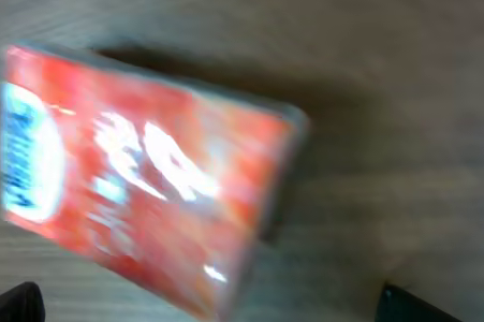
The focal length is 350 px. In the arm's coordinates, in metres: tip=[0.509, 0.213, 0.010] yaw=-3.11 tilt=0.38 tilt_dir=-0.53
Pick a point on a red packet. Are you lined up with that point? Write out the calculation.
Red packet: pixel (142, 179)
Going straight down, the gripper lands at: (209, 300)
Offset right in the image ≈ -0.013 m
Offset up in the image ≈ 0.035 m
Image right, in the arm's axes = (cos(yaw), sin(yaw)) = (cos(-3.11), sin(-3.11)) = (-1.000, -0.032)
Image up, in the arm's axes = (-sin(yaw), cos(yaw)) = (0.032, -1.000)
Move = offset right × image right + offset up × image up = -0.013 × (-1.000, -0.032) + 0.035 × (0.032, -1.000) = (0.014, -0.035) m
New position = tip + move = (0.509, 0.213) + (0.014, -0.035) = (0.523, 0.178) m
Distance to move = √(0.014² + (-0.035)²) = 0.038 m
Lined up (within 0.02 m)? 0.038 ≥ 0.02, so no
